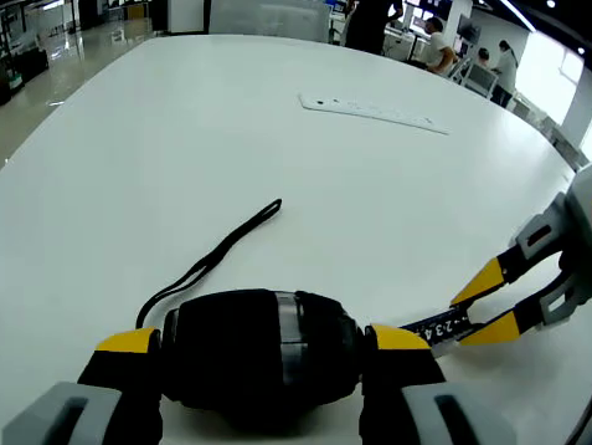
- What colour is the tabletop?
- The tabletop is white.
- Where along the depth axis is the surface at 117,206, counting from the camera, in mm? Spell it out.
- two hundred five millimetres
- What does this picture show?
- A gripper holds a black object with a wrist strap over a white table while a second gripper grips a dark strip with white numbers, with people in a room behind.
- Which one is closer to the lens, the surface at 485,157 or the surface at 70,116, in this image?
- the surface at 70,116
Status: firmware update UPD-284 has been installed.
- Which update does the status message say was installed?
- UPD-284
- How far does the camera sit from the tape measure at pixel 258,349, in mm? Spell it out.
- eighty-one millimetres
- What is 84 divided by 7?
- 84 divided by 7 is 12.
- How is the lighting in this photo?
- Bright, with glare from the windows
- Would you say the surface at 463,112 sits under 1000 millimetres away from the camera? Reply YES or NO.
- YES
